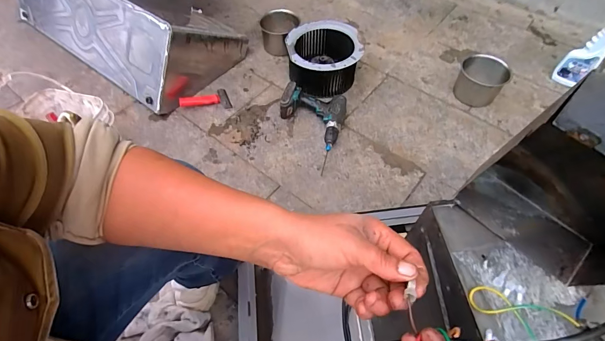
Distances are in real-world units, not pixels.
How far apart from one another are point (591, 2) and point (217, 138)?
1.719 metres

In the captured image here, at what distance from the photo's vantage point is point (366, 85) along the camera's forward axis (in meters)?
1.179

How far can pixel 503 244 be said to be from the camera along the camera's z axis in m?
0.347

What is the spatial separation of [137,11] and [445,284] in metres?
1.089

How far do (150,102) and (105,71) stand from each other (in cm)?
26.9

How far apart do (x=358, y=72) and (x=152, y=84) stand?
0.708m

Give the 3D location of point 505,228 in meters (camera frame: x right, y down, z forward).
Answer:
(0.217, 0.062, 0.349)

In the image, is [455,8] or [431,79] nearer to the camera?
[431,79]

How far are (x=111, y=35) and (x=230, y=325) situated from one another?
985 mm

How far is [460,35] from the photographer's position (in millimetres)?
1390

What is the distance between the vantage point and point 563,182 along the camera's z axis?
0.997 feet

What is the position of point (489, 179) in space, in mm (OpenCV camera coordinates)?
(209, 10, 367)

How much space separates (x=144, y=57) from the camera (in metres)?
1.019

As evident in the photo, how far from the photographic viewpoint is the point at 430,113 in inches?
43.70

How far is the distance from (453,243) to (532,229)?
0.086 m

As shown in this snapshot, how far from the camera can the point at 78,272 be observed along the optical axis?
1.127 ft

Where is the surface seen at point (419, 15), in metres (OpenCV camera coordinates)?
(0.518, -0.684, 1.448)

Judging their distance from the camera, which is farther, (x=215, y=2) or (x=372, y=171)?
(x=215, y=2)

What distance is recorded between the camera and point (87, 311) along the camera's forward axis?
1.195ft

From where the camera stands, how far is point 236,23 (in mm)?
1397

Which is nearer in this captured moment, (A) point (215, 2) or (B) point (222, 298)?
(B) point (222, 298)

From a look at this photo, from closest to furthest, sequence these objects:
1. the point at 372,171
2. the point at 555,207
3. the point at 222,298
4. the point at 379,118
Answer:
the point at 555,207, the point at 222,298, the point at 372,171, the point at 379,118

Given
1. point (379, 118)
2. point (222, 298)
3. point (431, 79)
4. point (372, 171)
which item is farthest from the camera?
point (431, 79)
